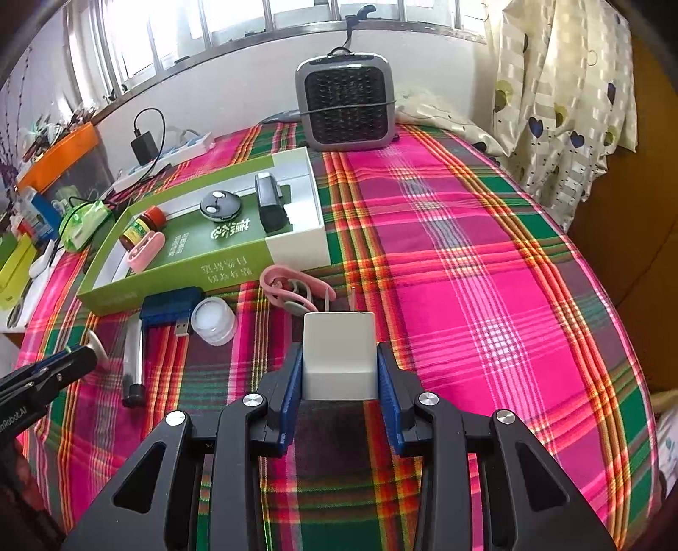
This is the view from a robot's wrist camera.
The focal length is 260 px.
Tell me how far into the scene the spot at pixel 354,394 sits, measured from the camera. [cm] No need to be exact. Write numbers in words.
Ten centimetres.
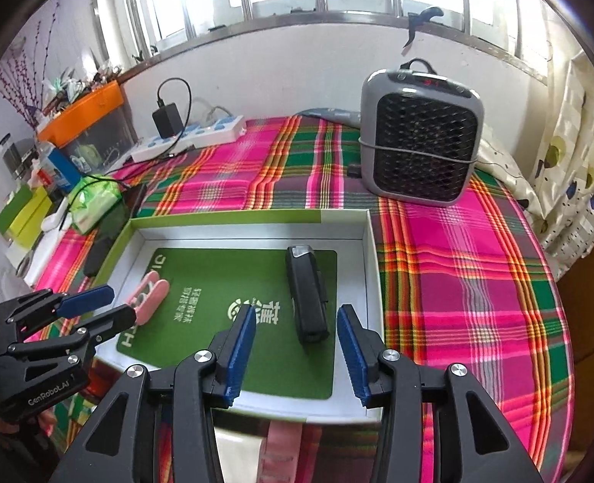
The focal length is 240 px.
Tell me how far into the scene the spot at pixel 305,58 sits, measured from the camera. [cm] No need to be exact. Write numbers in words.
Thirty-four centimetres.
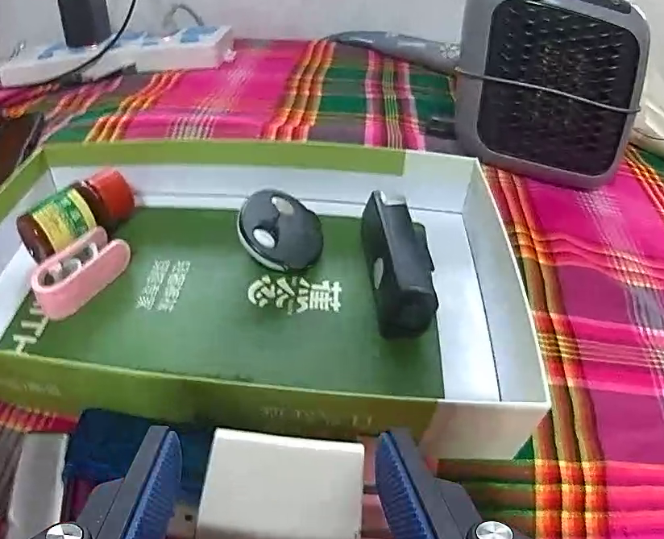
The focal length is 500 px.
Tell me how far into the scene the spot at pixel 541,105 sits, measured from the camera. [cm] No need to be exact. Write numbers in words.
Twenty-six centimetres.
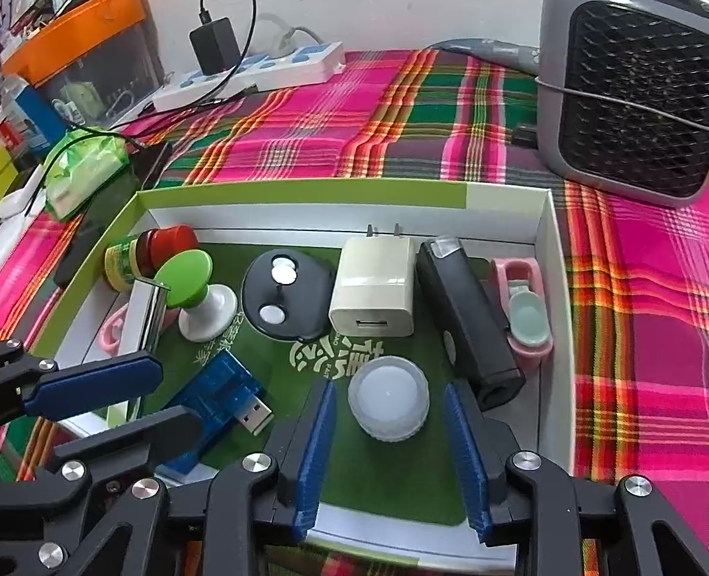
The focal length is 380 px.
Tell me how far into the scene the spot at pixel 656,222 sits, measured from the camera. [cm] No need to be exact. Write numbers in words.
Seventeen centimetres.
